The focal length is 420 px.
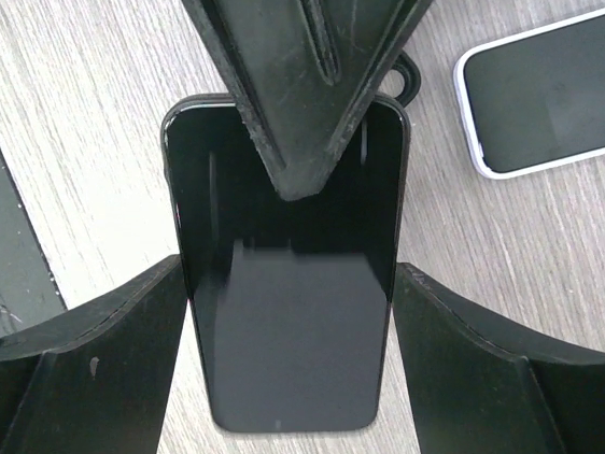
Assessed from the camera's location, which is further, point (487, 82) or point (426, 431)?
point (487, 82)

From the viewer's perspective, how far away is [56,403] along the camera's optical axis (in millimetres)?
70

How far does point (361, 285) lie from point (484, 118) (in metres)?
0.147

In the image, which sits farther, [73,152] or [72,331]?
[73,152]

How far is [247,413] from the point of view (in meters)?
0.164

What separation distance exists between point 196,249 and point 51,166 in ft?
0.620

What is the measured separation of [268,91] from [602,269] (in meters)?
0.257

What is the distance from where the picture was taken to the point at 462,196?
0.829 feet

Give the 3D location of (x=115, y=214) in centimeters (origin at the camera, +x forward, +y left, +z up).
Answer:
(26.7, 12.0, 0.8)

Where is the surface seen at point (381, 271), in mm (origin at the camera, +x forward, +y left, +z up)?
(139, -26, -15)

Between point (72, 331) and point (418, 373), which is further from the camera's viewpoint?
point (418, 373)

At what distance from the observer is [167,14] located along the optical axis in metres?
0.244

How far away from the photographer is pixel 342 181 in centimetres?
12.3

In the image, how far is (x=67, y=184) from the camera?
0.871 ft

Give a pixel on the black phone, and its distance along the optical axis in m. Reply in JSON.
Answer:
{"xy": [284, 370], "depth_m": 0.155}

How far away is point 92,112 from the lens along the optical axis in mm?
257

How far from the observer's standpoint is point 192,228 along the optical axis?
12.8 centimetres

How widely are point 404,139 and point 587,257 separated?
0.666 feet
